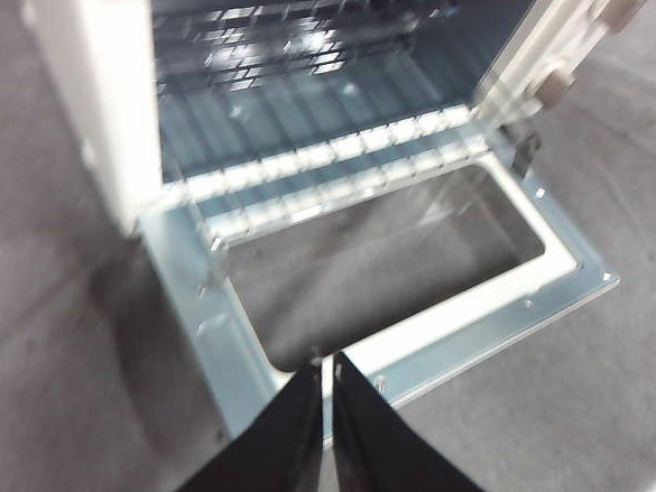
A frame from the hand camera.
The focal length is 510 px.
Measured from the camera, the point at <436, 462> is 0.074 metres away.
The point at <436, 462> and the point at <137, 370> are 0.260 metres apart.
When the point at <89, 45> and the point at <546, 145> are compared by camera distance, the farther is the point at <546, 145>.
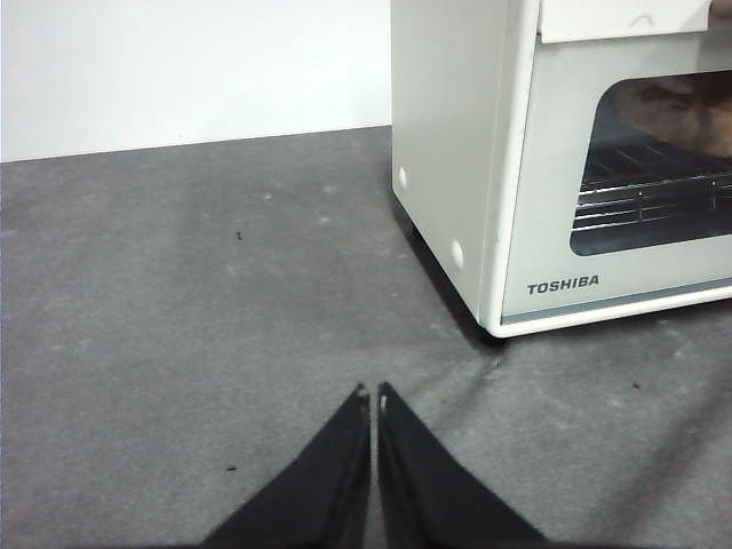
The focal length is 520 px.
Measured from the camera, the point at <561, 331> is 0.330 metres away.
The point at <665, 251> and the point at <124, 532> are 0.297 metres apart.
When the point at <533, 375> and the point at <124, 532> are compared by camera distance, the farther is the point at <533, 375>.
